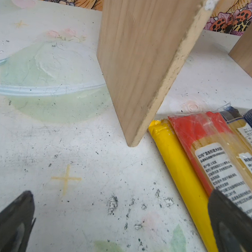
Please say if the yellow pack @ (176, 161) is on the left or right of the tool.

right

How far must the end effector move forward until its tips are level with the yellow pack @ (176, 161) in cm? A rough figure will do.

10 centimetres

